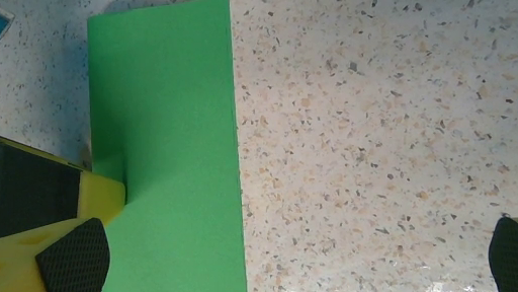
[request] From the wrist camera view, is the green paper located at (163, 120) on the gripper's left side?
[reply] yes
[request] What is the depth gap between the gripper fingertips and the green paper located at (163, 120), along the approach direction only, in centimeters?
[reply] 12.2 cm
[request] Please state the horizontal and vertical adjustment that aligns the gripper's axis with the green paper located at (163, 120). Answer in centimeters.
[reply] left 7.3 cm / down 4.0 cm
